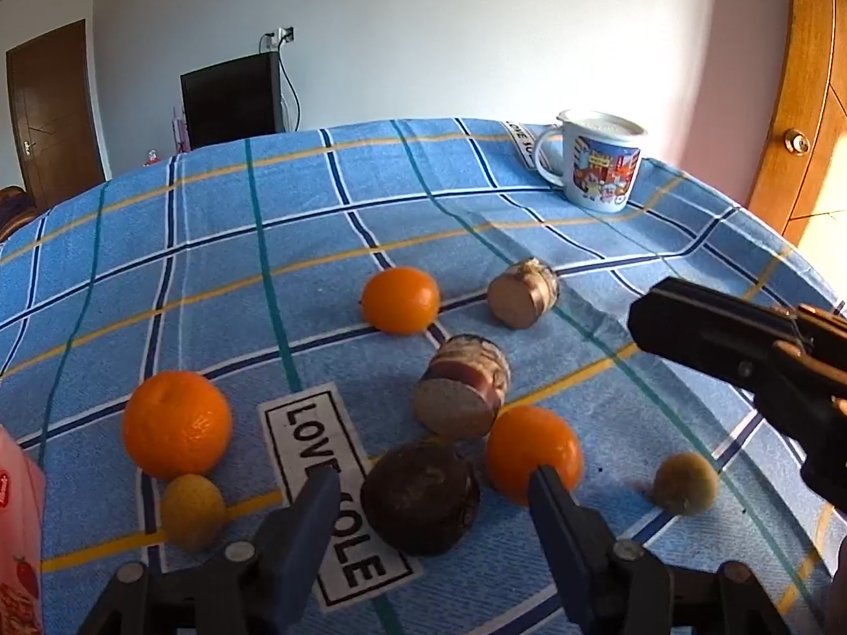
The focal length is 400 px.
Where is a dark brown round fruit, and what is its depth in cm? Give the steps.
Location: (420, 495)
Edge pixels: (381, 537), (461, 458)
Size in the image = sqrt((461 - 381)^2 + (537 - 458)^2) = 112 px
Real size ≈ 3.7 cm
Depth = focal length * real size / size in the image = 400 * 3.7 / 112 = 13.2 cm
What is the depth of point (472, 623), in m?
0.109
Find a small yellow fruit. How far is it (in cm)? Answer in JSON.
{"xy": [193, 516], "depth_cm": 10.9}
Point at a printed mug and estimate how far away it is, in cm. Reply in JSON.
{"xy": [600, 145], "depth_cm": 31.2}
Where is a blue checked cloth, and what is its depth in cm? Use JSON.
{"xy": [215, 258], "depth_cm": 25.6}
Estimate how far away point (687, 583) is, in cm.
6.4
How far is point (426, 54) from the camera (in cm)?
95.8
